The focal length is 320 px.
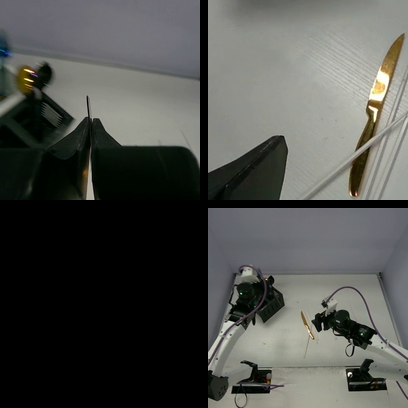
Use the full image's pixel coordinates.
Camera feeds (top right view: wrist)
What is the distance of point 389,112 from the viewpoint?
374mm

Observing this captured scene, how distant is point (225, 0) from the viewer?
0.493 metres

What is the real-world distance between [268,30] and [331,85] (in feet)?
0.420

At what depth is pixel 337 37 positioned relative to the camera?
1.399 ft

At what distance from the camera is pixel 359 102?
0.387 meters

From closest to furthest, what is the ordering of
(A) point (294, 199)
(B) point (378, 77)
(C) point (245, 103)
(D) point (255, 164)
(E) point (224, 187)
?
(E) point (224, 187) → (D) point (255, 164) → (A) point (294, 199) → (B) point (378, 77) → (C) point (245, 103)

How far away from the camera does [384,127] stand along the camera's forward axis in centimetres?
36.9

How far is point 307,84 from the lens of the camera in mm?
412

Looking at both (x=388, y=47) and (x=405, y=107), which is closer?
(x=405, y=107)

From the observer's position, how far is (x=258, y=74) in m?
0.434

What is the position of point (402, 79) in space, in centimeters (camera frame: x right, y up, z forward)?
(11.8, 2.6, 38.5)

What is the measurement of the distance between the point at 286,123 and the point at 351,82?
0.097 meters

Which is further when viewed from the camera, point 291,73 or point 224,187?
point 291,73

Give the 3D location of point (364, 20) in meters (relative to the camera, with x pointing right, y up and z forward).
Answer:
(0.078, 0.110, 0.426)

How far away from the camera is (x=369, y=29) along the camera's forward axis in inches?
16.52

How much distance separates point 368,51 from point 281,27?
131 millimetres

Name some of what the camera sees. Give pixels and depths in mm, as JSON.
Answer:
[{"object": "gold knife", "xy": [375, 109], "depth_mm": 378}]

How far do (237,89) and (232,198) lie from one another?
35.5 cm
